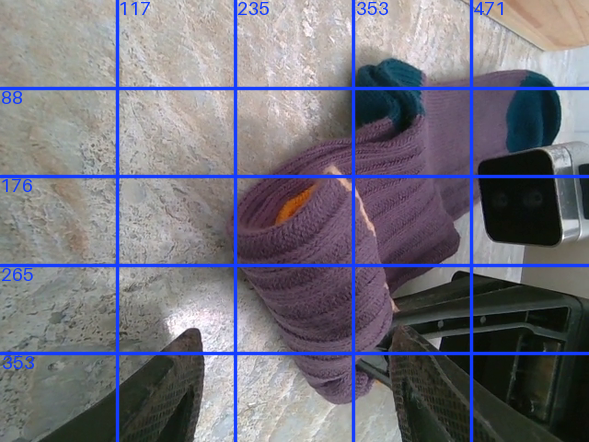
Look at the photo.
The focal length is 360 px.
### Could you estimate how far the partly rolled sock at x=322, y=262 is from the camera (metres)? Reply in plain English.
Around 0.095m.

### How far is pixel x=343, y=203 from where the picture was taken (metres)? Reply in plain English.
It's about 0.097m away.

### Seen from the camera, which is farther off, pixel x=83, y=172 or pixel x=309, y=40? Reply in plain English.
Pixel x=309, y=40, I'd say.

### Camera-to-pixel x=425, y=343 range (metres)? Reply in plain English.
About 0.081m from the camera.

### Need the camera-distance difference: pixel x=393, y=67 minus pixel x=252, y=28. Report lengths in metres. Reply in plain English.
0.033m farther.

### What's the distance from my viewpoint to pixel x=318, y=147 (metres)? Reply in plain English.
Roughly 0.126m.

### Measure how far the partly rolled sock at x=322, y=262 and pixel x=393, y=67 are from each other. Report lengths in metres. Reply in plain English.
approx 0.092m

